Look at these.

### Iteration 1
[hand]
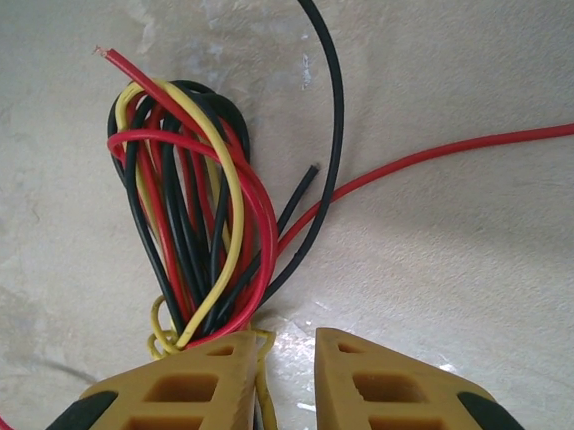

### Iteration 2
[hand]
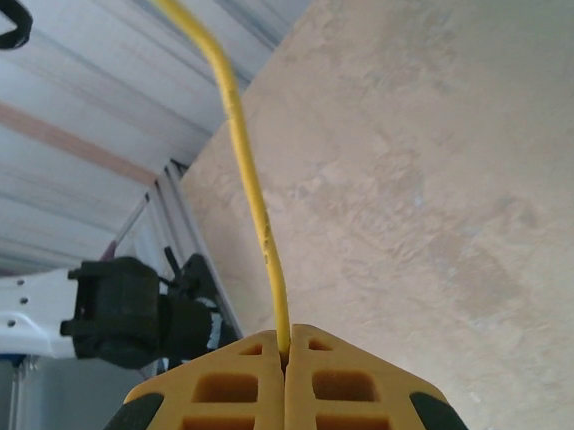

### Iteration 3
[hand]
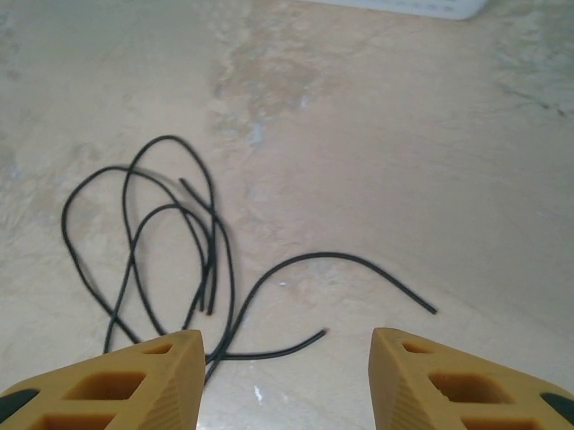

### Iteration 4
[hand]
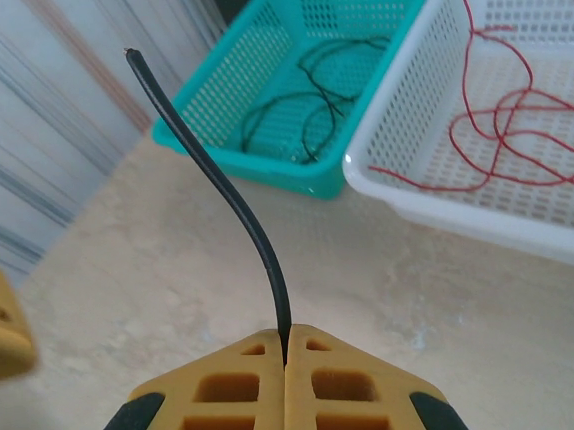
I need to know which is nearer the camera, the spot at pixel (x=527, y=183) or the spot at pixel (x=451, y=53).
The spot at pixel (x=527, y=183).
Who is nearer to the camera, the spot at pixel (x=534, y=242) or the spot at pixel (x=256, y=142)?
The spot at pixel (x=534, y=242).
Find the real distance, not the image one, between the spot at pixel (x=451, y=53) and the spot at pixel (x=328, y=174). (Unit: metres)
0.235 m.
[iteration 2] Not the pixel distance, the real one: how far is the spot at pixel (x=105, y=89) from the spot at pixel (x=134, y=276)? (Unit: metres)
0.324 m.
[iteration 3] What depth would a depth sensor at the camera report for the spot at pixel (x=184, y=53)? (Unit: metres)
0.326 m.
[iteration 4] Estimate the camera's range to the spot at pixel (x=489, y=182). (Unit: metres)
0.412 m.
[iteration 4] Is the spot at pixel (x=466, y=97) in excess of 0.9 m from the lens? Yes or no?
No.
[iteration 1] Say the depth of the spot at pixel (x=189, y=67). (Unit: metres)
0.154 m.
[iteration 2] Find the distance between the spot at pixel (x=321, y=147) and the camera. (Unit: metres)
0.416 m.
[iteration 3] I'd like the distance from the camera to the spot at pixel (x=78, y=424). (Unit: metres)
0.061 m.
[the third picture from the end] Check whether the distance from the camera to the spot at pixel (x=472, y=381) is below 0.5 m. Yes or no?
Yes.
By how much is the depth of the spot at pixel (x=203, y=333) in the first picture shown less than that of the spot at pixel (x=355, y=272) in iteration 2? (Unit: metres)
0.207 m.
